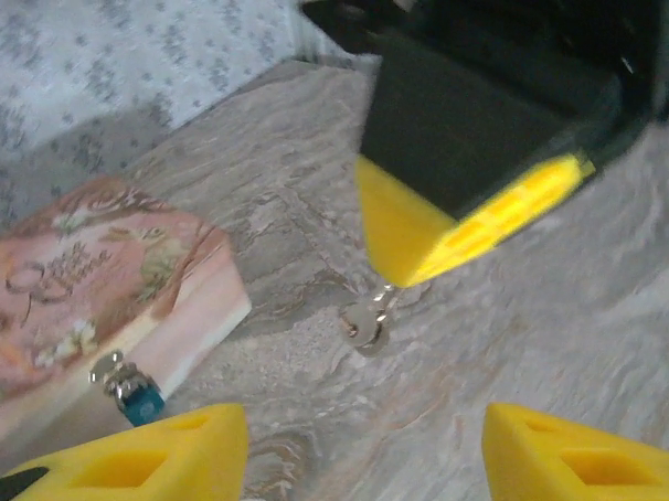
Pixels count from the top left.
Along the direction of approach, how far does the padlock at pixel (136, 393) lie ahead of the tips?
15.5 cm
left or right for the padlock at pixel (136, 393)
left
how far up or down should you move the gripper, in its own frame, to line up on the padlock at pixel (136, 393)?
13.7 cm down
